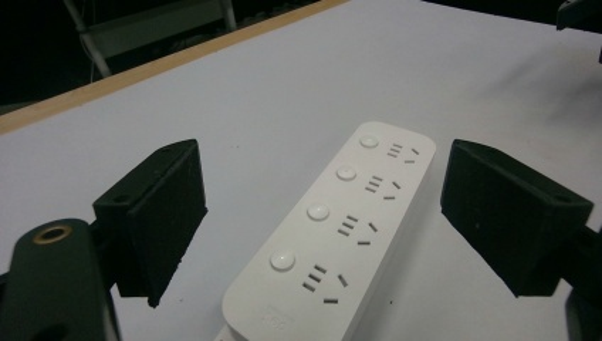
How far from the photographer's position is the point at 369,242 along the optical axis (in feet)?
0.63

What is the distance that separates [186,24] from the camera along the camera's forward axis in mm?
1818

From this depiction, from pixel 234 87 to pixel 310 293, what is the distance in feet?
1.01

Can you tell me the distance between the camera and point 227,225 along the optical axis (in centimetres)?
24.4

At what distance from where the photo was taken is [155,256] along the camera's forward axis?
0.07 metres

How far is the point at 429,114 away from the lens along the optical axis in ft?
1.10

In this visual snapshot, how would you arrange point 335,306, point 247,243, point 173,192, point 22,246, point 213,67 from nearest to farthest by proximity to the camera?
point 22,246
point 173,192
point 335,306
point 247,243
point 213,67

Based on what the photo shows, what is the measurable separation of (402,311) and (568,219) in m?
0.14

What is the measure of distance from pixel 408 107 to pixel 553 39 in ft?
0.96

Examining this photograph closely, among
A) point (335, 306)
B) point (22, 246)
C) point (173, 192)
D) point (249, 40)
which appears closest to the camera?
point (22, 246)

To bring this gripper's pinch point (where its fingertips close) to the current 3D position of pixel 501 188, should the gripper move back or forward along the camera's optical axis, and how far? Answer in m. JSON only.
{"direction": "back", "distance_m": 0.030}

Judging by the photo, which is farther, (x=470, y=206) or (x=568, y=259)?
(x=470, y=206)

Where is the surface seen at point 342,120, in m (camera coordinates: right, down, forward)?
(0.045, -0.055, 0.336)

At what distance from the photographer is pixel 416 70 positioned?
408 millimetres

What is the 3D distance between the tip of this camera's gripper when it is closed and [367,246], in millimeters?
102

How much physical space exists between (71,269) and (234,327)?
121mm

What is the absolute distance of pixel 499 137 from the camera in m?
0.30

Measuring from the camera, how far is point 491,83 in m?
0.37

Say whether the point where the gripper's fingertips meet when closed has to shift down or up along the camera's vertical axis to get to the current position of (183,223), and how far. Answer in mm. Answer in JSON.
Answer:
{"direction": "down", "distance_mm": 20}

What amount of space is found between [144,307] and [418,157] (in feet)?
0.73

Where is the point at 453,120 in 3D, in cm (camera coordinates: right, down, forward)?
(16.1, -5.4, 32.5)

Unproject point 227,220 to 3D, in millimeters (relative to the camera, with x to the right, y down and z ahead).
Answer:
(-59, 40, 247)

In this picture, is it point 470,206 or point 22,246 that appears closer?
point 22,246

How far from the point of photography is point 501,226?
0.08 metres

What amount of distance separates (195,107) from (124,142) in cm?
8.9

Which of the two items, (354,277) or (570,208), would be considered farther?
(354,277)

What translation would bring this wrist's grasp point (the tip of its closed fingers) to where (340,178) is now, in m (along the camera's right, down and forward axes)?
(0.024, 0.010, 0.124)
